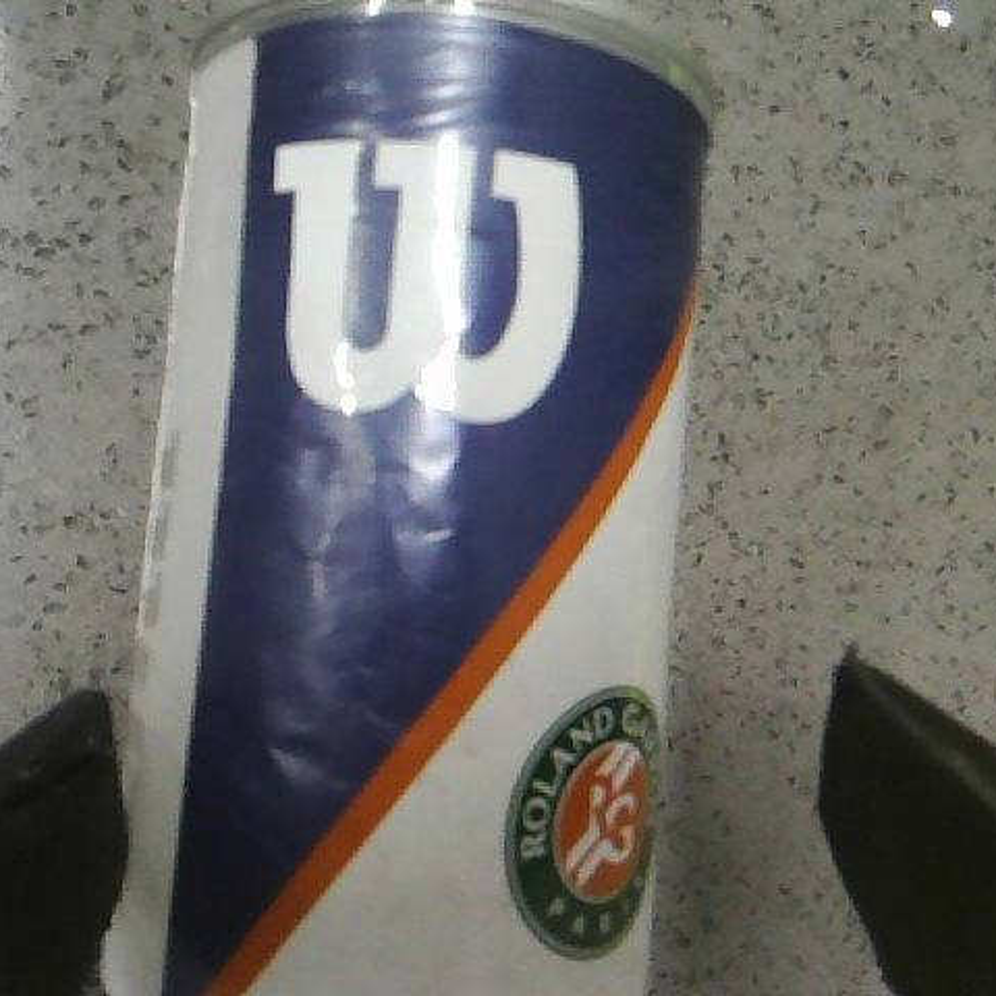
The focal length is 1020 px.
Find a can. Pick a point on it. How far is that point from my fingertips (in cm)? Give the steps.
Where the fingertips would meet: at (480, 754), depth ≈ 11.7 cm
Can: at (393, 745), depth ≈ 9.0 cm
Forward = object depth - fingertip depth = 9.0 - 11.7 = -2.7 cm
Right of the fingertips ≈ -0.8 cm
Down from the fingertips ≈ -0.8 cm
Distance = √(forward² + right² + down²) = √((-2.7)² + (-0.8)² + (-0.8)²) = 2.9 cm
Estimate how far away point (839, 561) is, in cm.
21.1
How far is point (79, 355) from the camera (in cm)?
16.8
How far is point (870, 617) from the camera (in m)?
0.213
